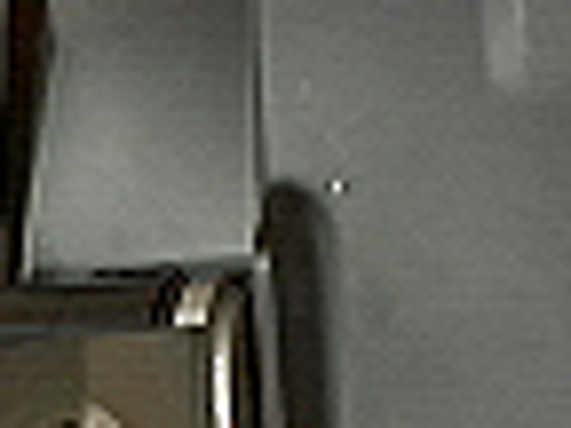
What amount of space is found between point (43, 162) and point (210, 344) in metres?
0.25

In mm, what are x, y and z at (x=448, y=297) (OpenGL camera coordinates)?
(83, -45, -396)

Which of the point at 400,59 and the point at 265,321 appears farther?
the point at 400,59

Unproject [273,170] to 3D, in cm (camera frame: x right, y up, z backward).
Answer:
(-0.8, 2.5, -42.5)

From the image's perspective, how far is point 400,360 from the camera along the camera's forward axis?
1.288ft

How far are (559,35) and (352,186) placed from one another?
12.7 cm

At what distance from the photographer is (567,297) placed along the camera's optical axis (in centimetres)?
38.8

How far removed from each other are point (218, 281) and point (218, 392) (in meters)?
0.06

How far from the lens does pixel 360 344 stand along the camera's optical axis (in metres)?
0.40

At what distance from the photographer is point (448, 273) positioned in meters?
0.40

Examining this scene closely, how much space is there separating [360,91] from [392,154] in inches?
1.64

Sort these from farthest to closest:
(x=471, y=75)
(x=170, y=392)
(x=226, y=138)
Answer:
(x=226, y=138) → (x=471, y=75) → (x=170, y=392)

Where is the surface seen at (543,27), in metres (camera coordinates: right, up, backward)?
(0.131, 0.096, -0.414)

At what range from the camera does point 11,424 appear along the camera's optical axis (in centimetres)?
19.8

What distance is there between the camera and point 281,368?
0.40 m

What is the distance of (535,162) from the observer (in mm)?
404

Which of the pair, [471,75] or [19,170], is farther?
[19,170]

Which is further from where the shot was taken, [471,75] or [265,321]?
[471,75]

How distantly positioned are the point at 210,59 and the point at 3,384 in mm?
337

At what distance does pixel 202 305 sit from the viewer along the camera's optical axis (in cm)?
33.5

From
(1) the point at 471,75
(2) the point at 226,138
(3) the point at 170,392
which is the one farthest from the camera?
(2) the point at 226,138

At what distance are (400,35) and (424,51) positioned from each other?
1.6cm

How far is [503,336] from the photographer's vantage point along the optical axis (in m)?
0.39
